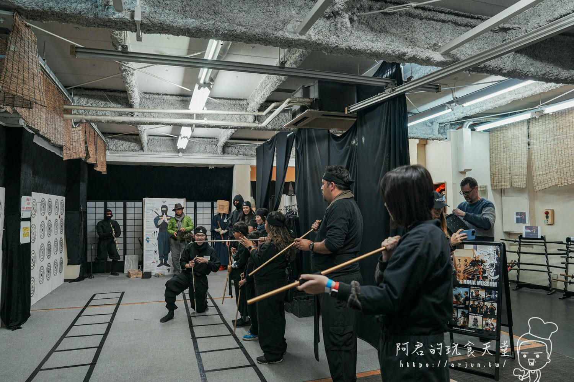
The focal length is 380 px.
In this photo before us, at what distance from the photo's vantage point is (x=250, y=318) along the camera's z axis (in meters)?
4.14

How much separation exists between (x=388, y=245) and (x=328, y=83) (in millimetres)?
2817

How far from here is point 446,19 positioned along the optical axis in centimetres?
291

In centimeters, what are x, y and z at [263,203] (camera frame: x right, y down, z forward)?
(-41, 21, 658)

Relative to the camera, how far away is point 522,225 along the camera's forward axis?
698cm

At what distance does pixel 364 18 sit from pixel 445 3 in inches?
25.4

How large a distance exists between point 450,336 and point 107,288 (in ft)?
19.2

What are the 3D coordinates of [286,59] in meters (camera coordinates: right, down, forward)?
(-0.01, -1.36, 3.91)

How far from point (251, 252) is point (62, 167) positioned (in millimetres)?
5655

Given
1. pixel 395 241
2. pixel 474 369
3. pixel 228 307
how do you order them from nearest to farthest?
pixel 395 241 → pixel 474 369 → pixel 228 307

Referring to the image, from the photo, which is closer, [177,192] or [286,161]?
[286,161]

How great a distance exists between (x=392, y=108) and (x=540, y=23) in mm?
1264

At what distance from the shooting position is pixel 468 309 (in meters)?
3.22

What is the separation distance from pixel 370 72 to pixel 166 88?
2863 millimetres

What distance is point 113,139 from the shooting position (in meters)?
8.66

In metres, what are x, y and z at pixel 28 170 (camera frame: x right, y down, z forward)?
(-3.53, -0.27, 5.18)

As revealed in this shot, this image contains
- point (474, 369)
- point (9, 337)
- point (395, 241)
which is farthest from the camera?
point (9, 337)

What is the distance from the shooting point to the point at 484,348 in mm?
3387

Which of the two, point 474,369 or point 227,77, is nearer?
point 474,369

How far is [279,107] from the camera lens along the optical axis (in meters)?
4.63

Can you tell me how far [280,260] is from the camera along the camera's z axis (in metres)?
3.46

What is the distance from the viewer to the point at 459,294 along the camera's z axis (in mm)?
3289

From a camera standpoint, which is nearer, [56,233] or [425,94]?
[425,94]
